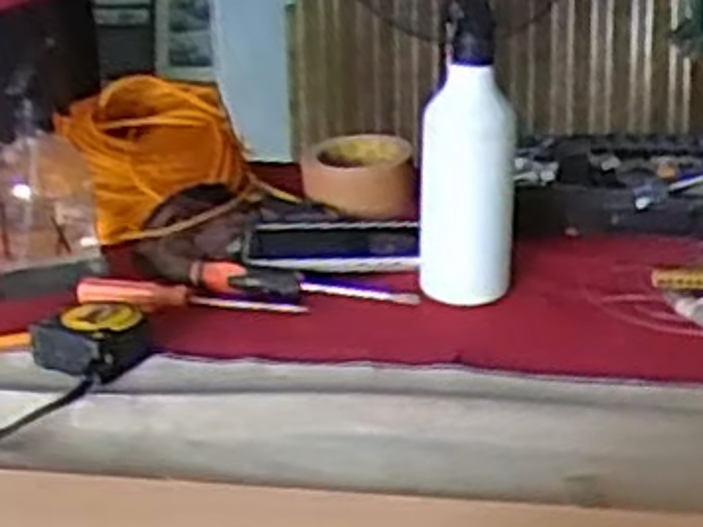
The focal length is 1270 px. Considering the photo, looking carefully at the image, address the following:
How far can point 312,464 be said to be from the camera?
773 mm

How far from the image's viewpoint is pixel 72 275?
3.377 ft

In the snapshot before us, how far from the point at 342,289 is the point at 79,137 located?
300 millimetres

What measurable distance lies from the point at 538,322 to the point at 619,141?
0.293 m

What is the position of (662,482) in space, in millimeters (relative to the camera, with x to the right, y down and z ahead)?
(186, 131, 741)

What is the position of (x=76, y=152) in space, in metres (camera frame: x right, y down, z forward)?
(-0.234, -0.094, 1.108)

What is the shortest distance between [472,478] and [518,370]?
0.150 m

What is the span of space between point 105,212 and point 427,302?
0.316m

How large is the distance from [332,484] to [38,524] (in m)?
0.165

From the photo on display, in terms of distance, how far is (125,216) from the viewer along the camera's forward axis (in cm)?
114.0

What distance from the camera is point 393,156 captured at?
4.068 ft

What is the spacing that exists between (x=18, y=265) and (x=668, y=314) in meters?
0.531

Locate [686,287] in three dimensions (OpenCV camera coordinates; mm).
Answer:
(264, 18, 983)

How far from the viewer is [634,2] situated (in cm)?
268.6

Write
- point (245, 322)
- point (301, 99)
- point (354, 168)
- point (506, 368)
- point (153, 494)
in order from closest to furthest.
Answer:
point (153, 494), point (506, 368), point (245, 322), point (354, 168), point (301, 99)

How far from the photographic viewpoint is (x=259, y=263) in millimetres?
1040

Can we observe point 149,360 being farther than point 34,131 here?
No

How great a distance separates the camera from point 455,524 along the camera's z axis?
67.1cm

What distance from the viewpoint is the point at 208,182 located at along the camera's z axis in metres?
1.157

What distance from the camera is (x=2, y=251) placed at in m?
1.086

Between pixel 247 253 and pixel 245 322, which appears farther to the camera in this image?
pixel 247 253

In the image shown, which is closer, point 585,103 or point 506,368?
point 506,368

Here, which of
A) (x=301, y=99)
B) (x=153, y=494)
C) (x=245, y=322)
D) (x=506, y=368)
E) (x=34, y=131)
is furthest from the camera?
(x=301, y=99)
